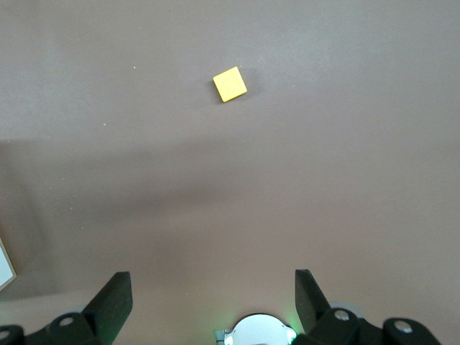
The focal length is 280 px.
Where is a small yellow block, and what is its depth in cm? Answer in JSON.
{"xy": [228, 82], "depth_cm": 52.2}
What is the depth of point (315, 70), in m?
0.555
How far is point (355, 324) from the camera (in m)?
0.099
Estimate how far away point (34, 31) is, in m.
0.547
